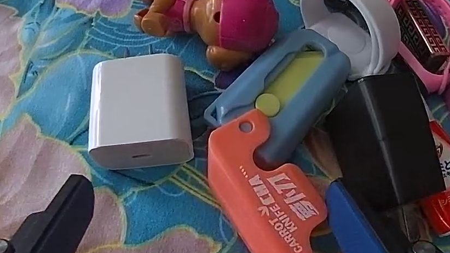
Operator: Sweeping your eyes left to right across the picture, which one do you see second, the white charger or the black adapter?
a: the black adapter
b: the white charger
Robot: a
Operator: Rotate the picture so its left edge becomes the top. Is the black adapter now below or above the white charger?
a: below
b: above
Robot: a
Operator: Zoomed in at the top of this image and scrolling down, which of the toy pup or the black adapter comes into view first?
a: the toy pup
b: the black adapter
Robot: a
